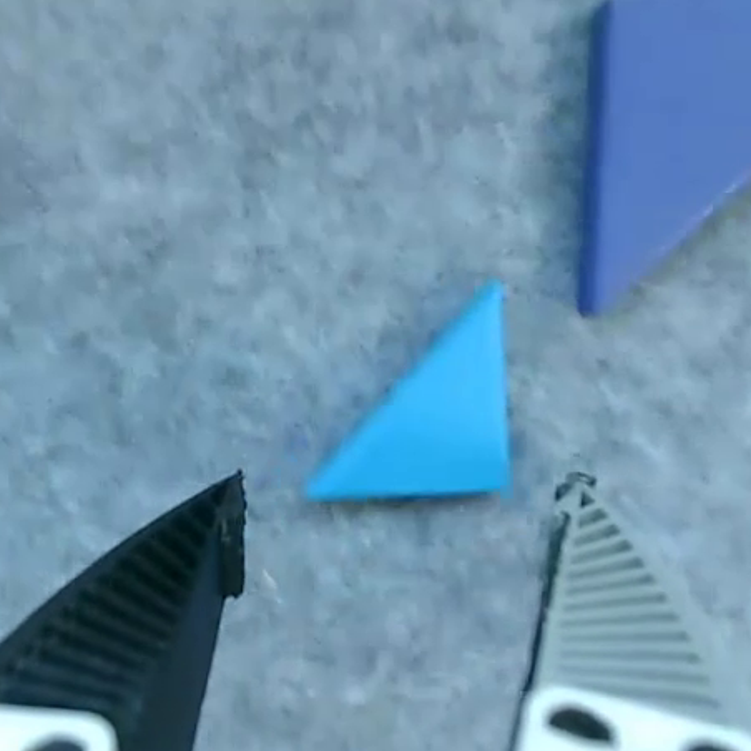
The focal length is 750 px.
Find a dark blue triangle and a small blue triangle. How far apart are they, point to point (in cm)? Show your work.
Dark blue triangle: at (703, 72), depth: about 10.9 cm
Small blue triangle: at (432, 441), depth: about 12.8 cm
Difference across the image: about 6.5 cm
Depth difference = 12.8 - 10.9 = 1.9 cm
Distance = sqrt(difference across the image^2 + depth difference^2) = sqrt(6.5^2 + 1.9^2) = 6.8 cm
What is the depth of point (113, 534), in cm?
15.1
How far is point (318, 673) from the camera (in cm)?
14.8
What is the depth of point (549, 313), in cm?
12.4
